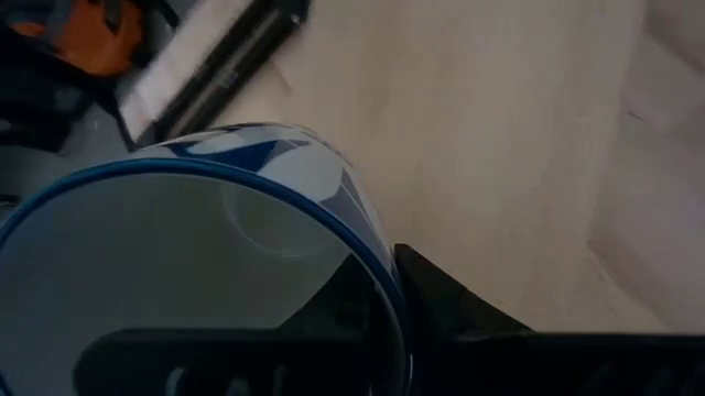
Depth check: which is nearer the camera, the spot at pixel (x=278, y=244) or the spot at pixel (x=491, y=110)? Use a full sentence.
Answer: Weighing the spot at pixel (x=278, y=244) against the spot at pixel (x=491, y=110) for camera distance, the nearer is the spot at pixel (x=278, y=244).
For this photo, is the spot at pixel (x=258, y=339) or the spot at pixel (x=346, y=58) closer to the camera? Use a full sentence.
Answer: Comparing the spot at pixel (x=258, y=339) and the spot at pixel (x=346, y=58), the smaller distance from the camera belongs to the spot at pixel (x=258, y=339).
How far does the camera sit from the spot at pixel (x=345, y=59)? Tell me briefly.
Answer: The spot at pixel (x=345, y=59) sits 403 millimetres from the camera.
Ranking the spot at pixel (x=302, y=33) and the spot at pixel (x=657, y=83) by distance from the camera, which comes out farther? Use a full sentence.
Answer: Between the spot at pixel (x=302, y=33) and the spot at pixel (x=657, y=83), the greater distance from the camera belongs to the spot at pixel (x=302, y=33).
